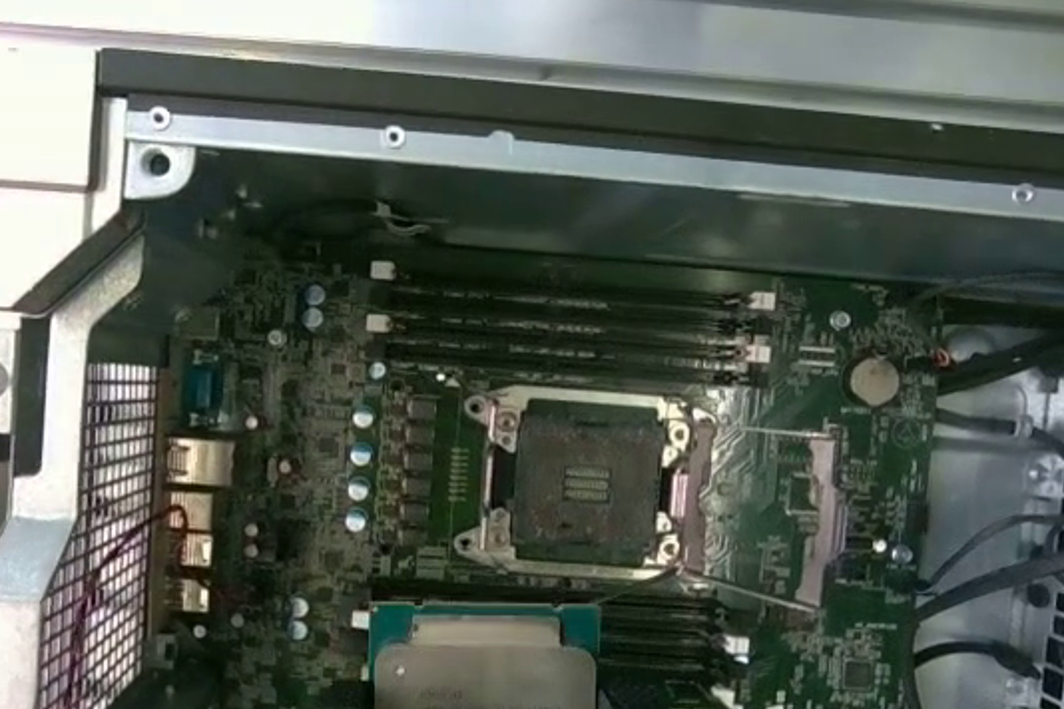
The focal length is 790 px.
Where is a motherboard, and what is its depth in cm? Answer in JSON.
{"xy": [684, 449], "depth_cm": 31.8}
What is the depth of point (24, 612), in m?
0.169
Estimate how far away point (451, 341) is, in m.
0.319
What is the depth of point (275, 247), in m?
0.318
